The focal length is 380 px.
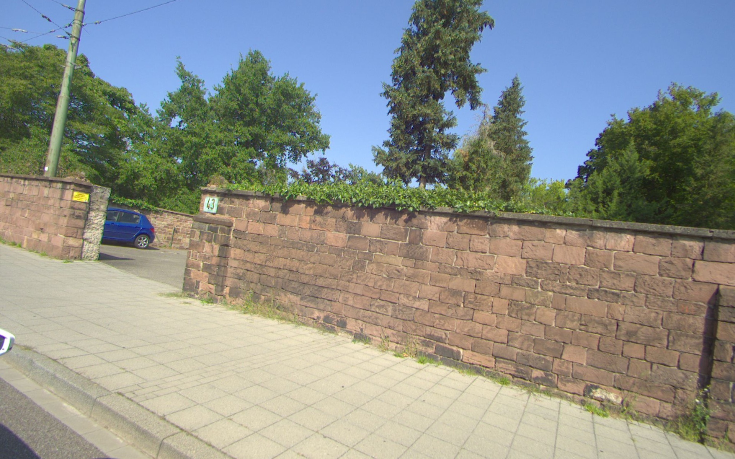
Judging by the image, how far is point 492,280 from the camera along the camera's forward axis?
4722 mm

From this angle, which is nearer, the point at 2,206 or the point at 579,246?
the point at 579,246

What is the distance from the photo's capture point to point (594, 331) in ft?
13.6

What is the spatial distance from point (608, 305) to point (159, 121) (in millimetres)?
37063

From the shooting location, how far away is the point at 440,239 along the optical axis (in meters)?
5.08

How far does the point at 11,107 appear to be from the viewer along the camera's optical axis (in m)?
23.6

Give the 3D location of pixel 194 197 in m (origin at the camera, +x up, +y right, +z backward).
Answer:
(3.20, -13.86, -29.92)

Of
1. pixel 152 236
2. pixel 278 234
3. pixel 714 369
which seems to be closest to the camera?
pixel 714 369

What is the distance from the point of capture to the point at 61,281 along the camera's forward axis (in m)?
7.06

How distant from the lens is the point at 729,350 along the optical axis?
11.5 ft

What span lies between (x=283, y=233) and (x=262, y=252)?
0.57 meters

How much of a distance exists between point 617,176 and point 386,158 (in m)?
12.1

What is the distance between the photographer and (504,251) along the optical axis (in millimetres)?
4675

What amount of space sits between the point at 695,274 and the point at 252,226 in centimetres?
612

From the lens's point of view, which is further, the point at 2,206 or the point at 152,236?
the point at 152,236

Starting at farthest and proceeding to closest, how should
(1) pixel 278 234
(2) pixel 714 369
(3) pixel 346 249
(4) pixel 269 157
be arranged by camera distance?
(4) pixel 269 157 > (1) pixel 278 234 > (3) pixel 346 249 > (2) pixel 714 369

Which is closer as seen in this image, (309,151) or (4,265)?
(4,265)

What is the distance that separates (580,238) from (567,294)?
633 millimetres

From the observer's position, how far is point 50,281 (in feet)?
22.8

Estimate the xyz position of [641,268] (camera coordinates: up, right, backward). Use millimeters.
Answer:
(-294, 2872, -3992)

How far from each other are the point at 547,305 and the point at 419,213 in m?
1.96

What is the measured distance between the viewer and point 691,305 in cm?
378

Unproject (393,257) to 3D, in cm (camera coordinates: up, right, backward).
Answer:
(-24, 35, -538)
